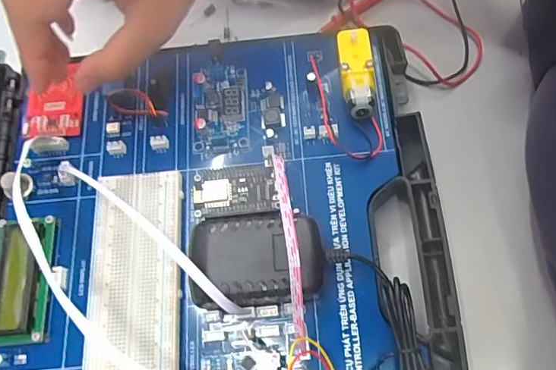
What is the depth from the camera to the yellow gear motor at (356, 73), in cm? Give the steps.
Opposite edges: (352, 28), (363, 119)
True size across the line of sight ≈ 6.5 cm
Size in pixels = sqrt((363 - 352)^2 + (119 - 28)^2) = 92 px
Focal length ≈ 460 px
Distance from the camera = focal length * true size / size in pixels = 460 * 6.5 / 92 = 32.5 cm
